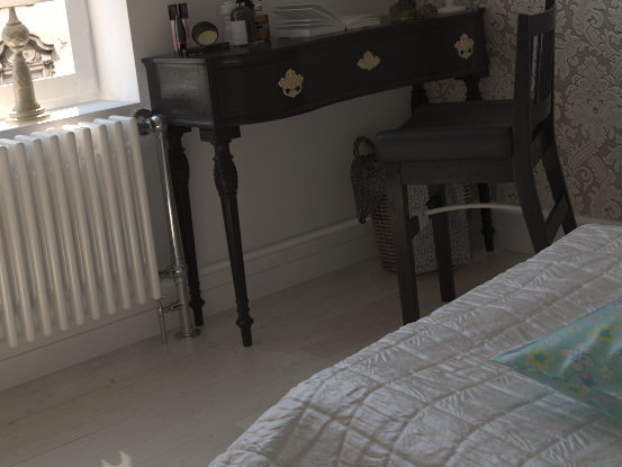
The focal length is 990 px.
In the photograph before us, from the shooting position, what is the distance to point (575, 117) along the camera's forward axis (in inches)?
121

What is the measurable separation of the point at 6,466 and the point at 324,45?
1366 millimetres

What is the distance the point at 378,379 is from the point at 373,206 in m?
1.89

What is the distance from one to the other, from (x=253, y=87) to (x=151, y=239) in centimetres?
52

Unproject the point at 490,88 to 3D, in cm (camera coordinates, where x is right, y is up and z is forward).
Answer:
(60, 48, 331)

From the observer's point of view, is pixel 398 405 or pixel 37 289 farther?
pixel 37 289

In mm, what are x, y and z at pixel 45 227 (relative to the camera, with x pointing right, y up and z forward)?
(-695, 13, 2597)

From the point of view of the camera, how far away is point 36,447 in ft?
7.89

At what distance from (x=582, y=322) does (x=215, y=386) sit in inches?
62.5

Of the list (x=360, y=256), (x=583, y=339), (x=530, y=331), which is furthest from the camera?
(x=360, y=256)

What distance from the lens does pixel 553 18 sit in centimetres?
251

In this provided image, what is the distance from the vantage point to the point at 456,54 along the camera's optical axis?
121 inches

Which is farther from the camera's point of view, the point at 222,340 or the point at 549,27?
the point at 222,340

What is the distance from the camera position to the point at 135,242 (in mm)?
2763

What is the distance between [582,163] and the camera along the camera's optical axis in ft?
10.2

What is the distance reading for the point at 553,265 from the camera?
1.57 meters

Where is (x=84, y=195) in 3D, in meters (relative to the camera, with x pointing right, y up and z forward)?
(-0.62, 0.10, 2.70)

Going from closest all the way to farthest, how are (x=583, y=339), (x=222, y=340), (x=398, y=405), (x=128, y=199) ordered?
1. (x=583, y=339)
2. (x=398, y=405)
3. (x=128, y=199)
4. (x=222, y=340)

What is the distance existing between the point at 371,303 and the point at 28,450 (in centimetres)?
113

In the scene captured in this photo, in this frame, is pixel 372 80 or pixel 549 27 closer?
pixel 549 27

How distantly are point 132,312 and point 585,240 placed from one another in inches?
64.5

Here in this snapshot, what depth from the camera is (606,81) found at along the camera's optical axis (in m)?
2.96

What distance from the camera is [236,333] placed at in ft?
9.74
